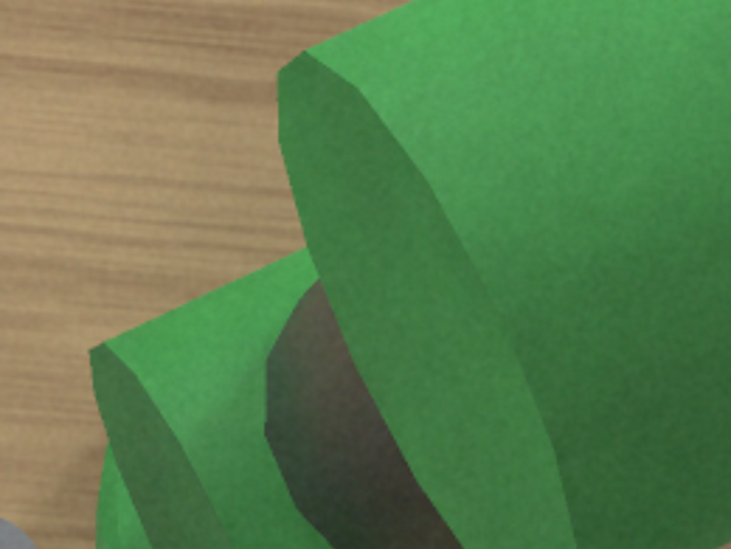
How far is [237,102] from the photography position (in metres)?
1.07

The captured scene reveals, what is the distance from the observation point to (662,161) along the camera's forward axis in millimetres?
620

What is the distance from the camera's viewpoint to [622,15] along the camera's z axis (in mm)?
633

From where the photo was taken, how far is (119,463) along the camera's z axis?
3.210 feet

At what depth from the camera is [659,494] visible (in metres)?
0.63
